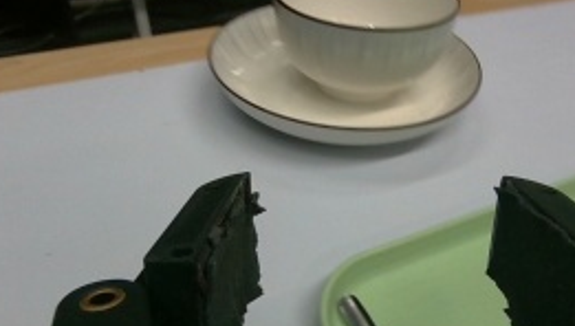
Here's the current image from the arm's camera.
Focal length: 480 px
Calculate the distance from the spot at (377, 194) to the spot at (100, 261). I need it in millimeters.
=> About 145 mm.
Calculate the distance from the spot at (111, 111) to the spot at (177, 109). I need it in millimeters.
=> About 42 mm.
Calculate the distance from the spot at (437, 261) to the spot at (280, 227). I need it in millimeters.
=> About 80 mm.
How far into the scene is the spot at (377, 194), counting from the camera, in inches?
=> 10.4 in from the camera.
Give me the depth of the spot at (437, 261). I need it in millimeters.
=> The spot at (437, 261) sits about 222 mm away.
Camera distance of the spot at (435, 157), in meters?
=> About 0.291 m from the camera.
